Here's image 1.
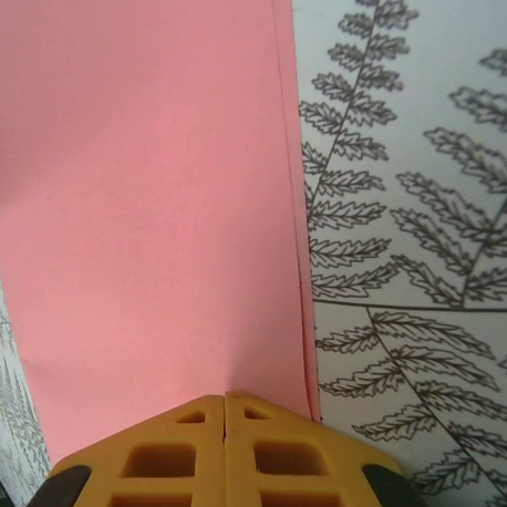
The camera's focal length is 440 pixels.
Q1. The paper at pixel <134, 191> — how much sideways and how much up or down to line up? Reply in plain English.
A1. Move the gripper 2.1 centimetres to the left and 4.2 centimetres up.

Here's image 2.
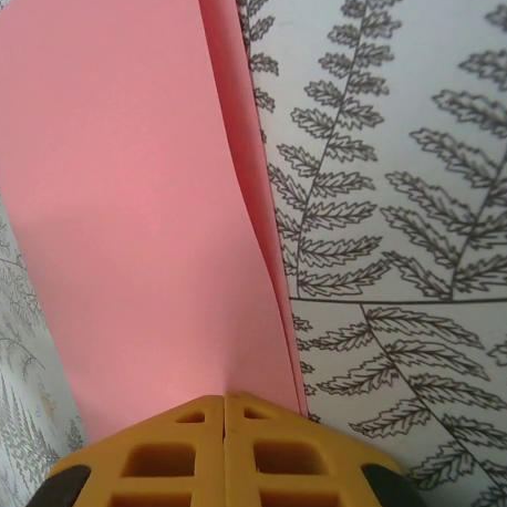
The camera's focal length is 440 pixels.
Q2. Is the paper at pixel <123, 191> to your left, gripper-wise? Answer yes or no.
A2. Yes.

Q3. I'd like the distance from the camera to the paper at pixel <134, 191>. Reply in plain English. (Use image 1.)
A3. It's roughly 9.8 centimetres from the lens.

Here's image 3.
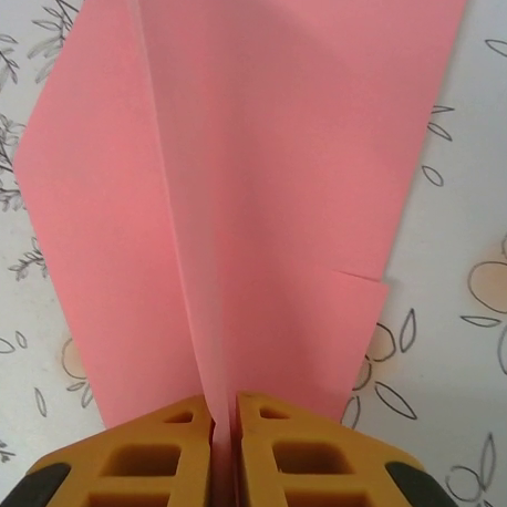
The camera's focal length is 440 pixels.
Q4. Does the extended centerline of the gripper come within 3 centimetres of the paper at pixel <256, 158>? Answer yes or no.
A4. No.

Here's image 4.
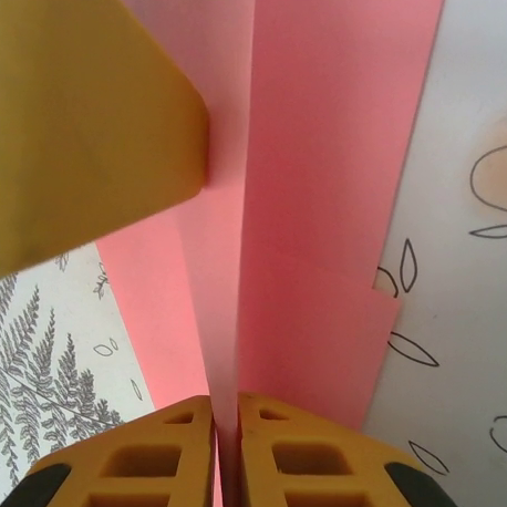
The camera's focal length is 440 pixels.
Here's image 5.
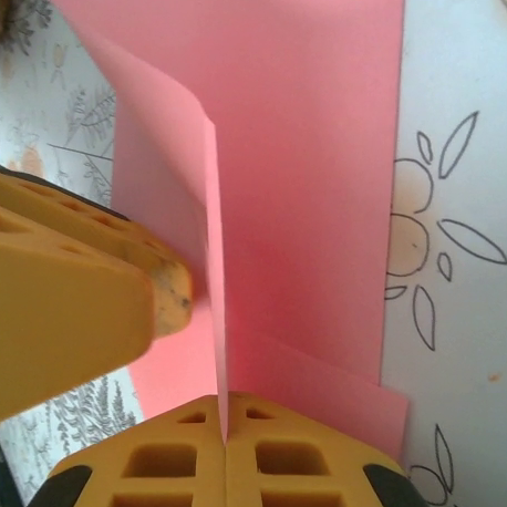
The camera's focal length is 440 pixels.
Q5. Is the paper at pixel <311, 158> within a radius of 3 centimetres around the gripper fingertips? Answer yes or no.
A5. No.

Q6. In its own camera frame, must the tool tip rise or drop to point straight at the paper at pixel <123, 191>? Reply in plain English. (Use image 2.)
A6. It has to go up to point at the paper at pixel <123, 191>.

